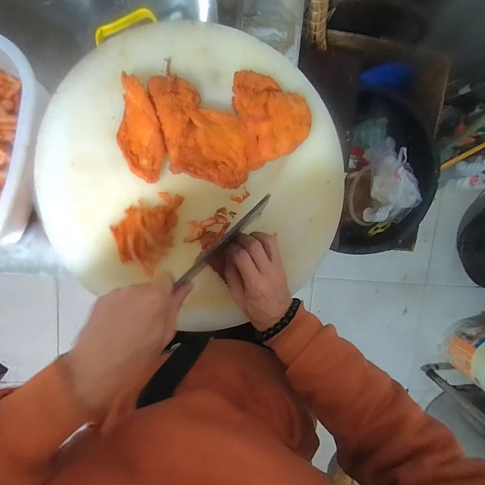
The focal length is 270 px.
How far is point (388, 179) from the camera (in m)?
0.668
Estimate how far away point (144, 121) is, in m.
0.332
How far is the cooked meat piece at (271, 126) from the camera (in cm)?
35.9
